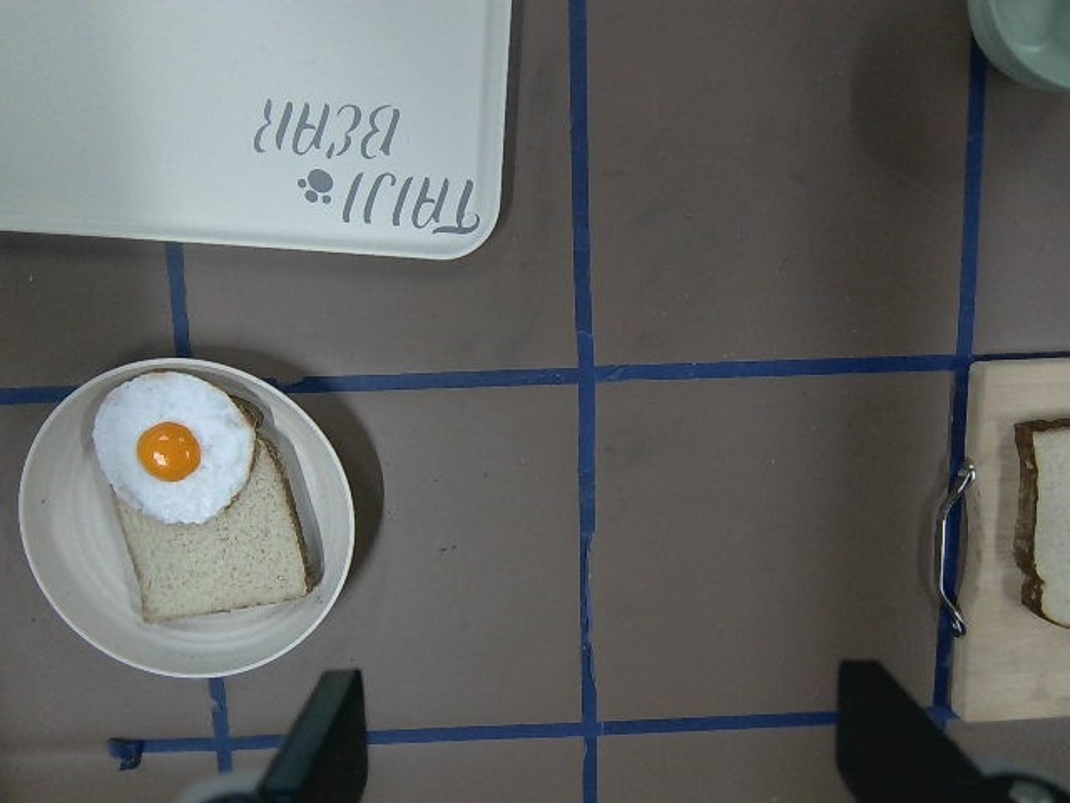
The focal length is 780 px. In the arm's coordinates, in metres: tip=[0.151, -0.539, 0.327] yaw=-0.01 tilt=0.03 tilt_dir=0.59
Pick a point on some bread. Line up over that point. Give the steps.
Bread: pixel (1042, 534)
Spot straight below the gripper: (547, 445)
Gap right in the image ≈ 0.299 m
Gap up in the image ≈ -0.060 m
Image right, in the arm's axes = (cos(yaw), sin(yaw)) = (cos(-0.01), sin(-0.01)) = (1.000, -0.010)
Image up, in the arm's axes = (-sin(yaw), cos(yaw)) = (0.010, 1.000)
Move = gap right * image right + gap up * image up = 0.299 * (1.000, -0.010) + (-0.060) * (0.010, 1.000) = (0.298, -0.063) m
Target = tip + move = (0.151, -0.539) + (0.298, -0.063) = (0.449, -0.602) m
Length of the move = sqrt(0.298^2 + (-0.063)^2) = 0.305 m
Already lined up (within 0.02 m)? 0.305 >= 0.02, so no
